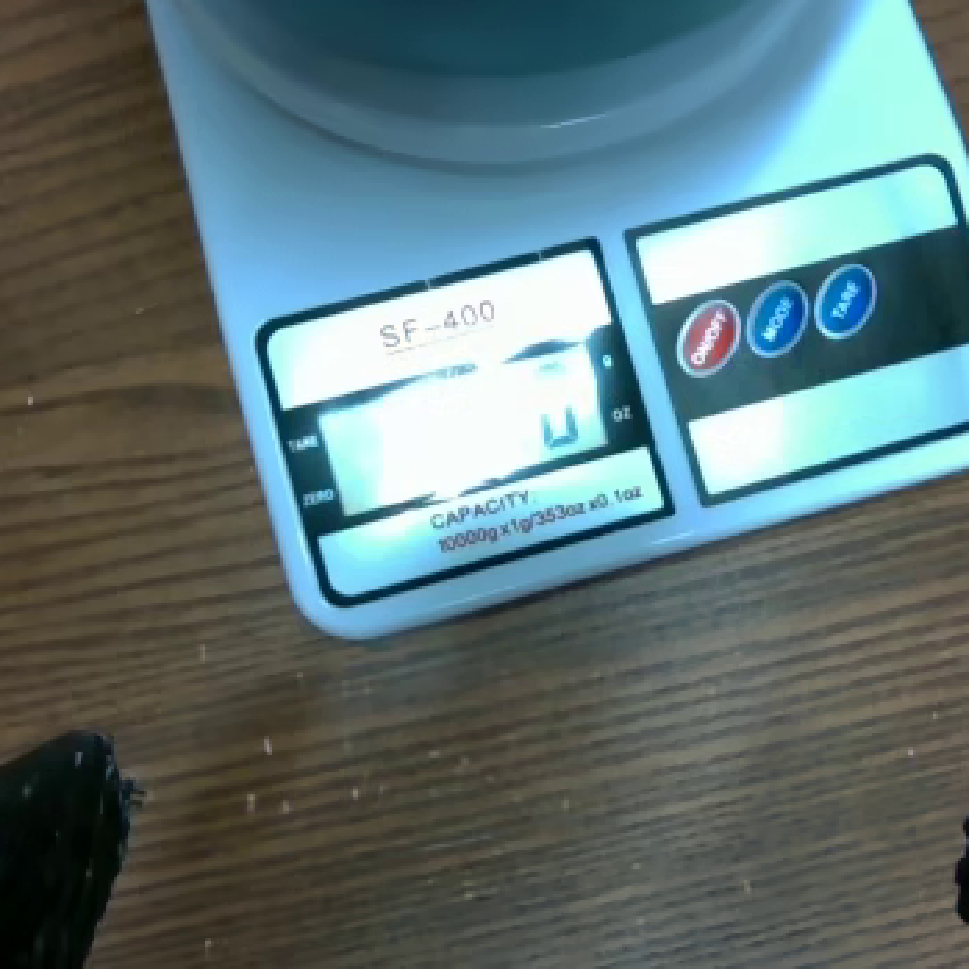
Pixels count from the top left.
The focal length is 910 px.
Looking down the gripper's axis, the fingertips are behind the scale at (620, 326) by 9.9cm.
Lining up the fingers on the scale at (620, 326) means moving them 1.1cm right and 2.0cm up.
